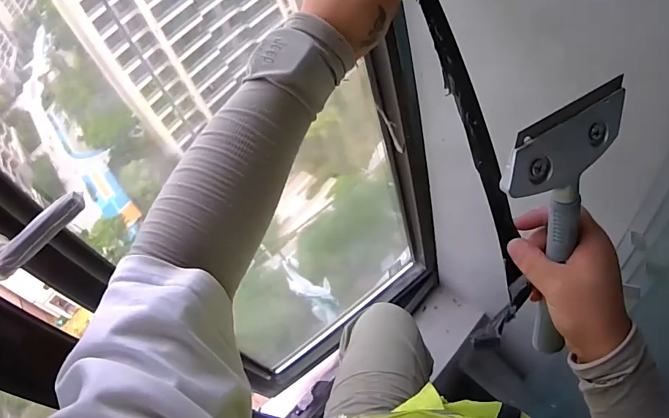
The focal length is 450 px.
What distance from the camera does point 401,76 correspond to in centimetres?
61.2

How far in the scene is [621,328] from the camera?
258mm

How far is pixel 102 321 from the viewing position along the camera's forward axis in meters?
0.23

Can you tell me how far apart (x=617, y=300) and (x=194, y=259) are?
11.33 inches

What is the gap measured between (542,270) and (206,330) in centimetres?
22.3

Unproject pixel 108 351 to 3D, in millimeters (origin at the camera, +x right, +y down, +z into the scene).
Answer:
(-120, 77, 212)

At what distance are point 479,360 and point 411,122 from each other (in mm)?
861

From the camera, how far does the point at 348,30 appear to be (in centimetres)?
33.3

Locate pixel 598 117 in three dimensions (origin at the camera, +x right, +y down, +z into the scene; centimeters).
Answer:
(16.7, -5.6, 24.7)

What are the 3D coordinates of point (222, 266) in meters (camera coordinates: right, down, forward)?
(-0.076, 0.040, 0.300)

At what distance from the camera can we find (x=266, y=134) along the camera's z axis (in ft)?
1.02

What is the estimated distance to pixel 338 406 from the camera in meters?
0.60

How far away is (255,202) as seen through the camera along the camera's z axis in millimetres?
315

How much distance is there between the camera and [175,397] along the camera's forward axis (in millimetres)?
198

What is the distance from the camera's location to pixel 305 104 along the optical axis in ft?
1.09
